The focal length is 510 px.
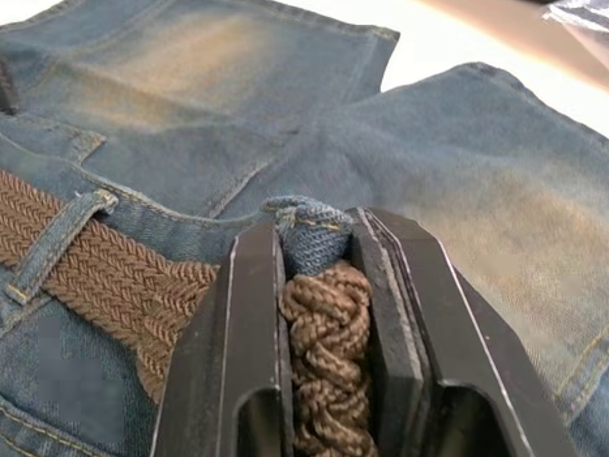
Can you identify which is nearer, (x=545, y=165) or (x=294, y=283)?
(x=294, y=283)

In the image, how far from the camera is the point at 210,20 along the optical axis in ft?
1.32

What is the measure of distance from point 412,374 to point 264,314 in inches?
0.78

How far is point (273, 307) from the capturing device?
6.7cm

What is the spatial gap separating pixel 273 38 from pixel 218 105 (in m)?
0.10

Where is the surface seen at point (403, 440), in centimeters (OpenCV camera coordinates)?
(1.2, 2.6, 6.3)

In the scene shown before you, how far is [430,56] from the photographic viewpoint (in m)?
0.39

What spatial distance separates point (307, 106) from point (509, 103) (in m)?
0.13

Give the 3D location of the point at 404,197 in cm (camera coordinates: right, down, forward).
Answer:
(4.8, -1.5, 24.7)

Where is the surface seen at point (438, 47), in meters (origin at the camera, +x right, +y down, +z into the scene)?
(0.108, -0.145, 0.404)

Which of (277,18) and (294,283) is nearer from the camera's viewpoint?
(294,283)

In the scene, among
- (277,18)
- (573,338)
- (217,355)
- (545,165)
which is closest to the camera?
(217,355)

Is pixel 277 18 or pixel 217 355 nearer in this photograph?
pixel 217 355

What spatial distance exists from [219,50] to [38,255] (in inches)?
10.35

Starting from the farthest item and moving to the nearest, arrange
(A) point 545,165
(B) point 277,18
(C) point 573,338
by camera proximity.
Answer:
(B) point 277,18
(A) point 545,165
(C) point 573,338

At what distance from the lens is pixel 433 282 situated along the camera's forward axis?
0.228ft

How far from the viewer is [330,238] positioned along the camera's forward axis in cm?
8.1

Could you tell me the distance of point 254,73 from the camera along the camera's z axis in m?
0.35

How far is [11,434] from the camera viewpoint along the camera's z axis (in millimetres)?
135

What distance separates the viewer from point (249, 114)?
309mm

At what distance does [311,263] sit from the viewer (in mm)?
80

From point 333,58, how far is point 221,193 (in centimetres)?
18.0

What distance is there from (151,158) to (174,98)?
0.07 meters
